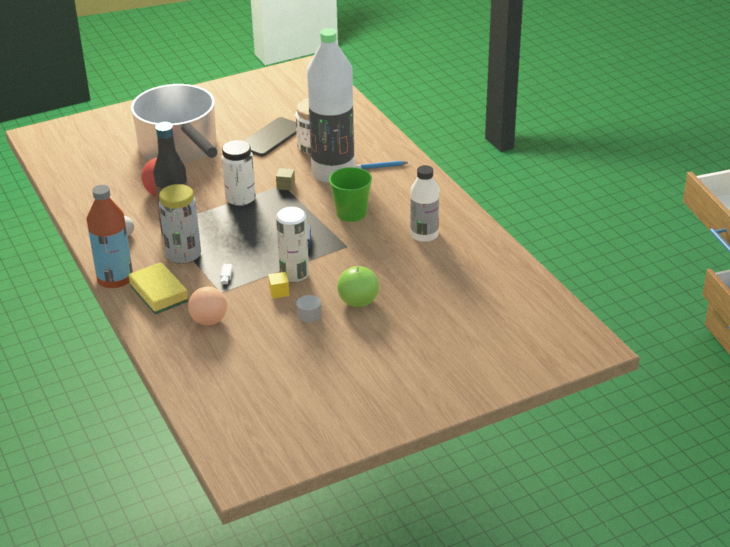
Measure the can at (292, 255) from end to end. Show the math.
Physical size ≈ 13.9 cm
Edges: (290, 207), (294, 282)
Apparent size = √((294 − 290)² + (282 − 207)²) = 75 px
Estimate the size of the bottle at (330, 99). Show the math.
Physical size ≈ 29.1 cm
Edges: (327, 28), (334, 171)
Apparent size = √((334 − 327)² + (171 − 28)²) = 143 px
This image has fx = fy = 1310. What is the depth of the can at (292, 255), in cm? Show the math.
Depth = focal length × physical size ÷ apparent size = 1310 × 13.9 ÷ 75 = 242.8 cm
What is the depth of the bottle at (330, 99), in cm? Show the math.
Depth = focal length × physical size ÷ apparent size = 1310 × 29.1 ÷ 143 = 266.6 cm
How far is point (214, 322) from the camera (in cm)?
225.5
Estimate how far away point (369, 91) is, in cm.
452.5
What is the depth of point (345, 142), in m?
2.59
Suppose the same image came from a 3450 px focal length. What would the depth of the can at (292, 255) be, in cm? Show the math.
Depth = focal length × physical size ÷ apparent size = 3450 × 13.9 ÷ 75 = 639.4 cm
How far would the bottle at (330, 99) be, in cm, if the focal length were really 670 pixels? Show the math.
Depth = focal length × physical size ÷ apparent size = 670 × 29.1 ÷ 143 = 136.3 cm
